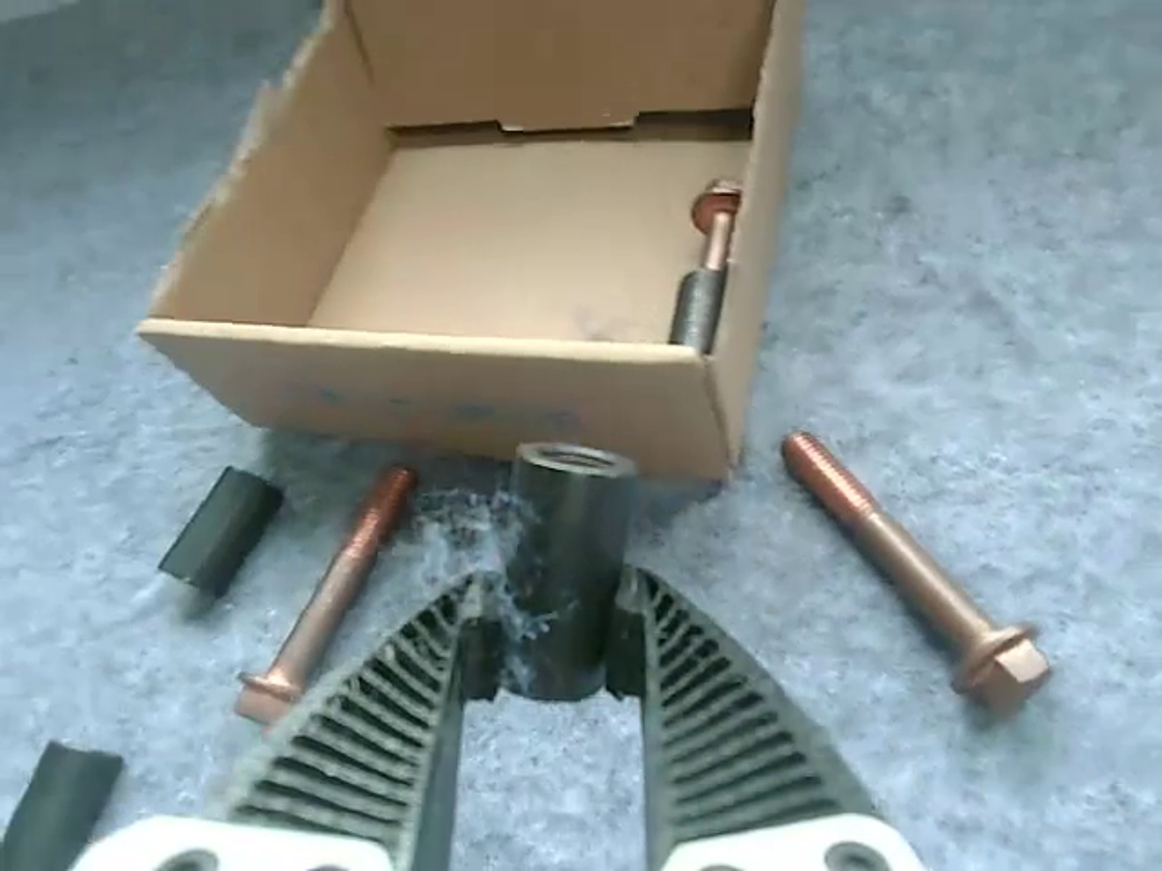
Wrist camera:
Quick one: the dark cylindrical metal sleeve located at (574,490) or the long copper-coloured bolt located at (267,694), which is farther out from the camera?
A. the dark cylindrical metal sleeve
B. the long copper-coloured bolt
B
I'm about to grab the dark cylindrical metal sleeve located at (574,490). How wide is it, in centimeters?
1.5 cm
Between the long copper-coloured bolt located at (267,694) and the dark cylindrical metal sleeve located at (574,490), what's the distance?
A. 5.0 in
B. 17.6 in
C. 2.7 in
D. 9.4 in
A
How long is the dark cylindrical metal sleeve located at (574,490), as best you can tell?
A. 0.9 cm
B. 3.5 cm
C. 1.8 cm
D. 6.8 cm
B
